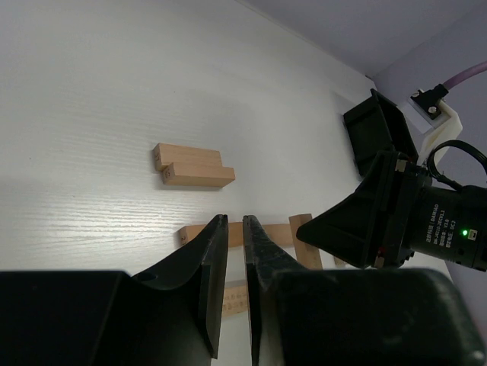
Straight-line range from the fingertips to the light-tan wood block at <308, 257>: 182 millimeters.
